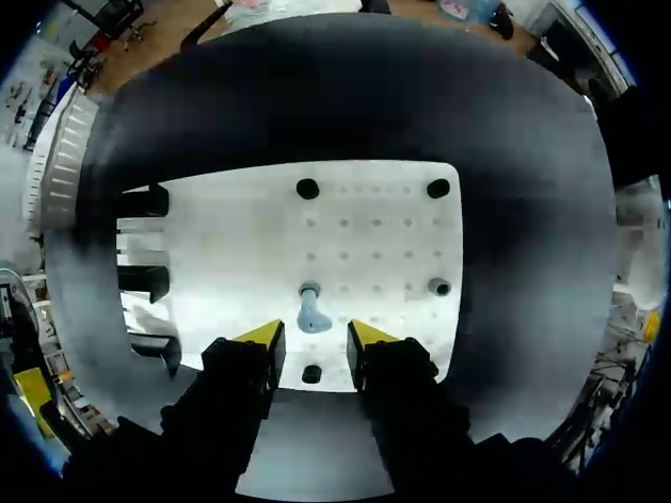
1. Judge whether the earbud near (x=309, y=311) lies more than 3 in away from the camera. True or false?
True
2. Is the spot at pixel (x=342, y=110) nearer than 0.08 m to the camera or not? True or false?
False
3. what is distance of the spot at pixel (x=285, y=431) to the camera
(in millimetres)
153 mm
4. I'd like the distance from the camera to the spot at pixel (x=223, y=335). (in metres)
0.143 m
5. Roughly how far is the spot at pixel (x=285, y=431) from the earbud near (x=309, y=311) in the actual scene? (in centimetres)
14.3 cm
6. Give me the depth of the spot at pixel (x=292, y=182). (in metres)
0.135 m
